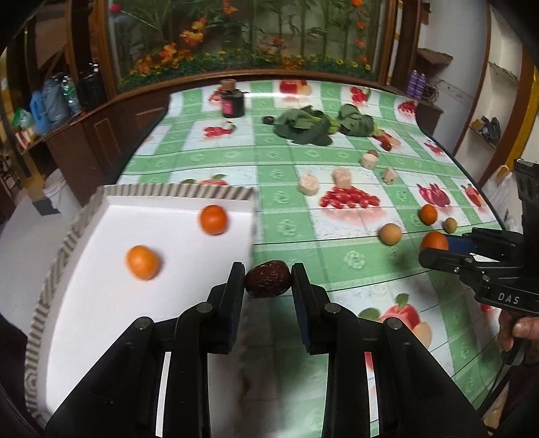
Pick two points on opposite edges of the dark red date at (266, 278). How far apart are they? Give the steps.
Real span ≈ 2.1 cm
Edges: (262, 263), (273, 297)
Span in pixels = sqrt((273 - 262)^2 + (297 - 263)^2) = 36 px
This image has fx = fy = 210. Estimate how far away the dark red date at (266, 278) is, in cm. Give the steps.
Distance = focal length * real span / span in pixels = 210 * 2.1 / 36 = 12.2 cm
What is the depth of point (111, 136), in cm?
100.0
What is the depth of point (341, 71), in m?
1.046
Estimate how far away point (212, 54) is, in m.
0.908
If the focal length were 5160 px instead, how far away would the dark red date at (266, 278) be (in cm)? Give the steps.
Distance = focal length * real span / span in pixels = 5160 * 2.1 / 36 = 301.0 cm
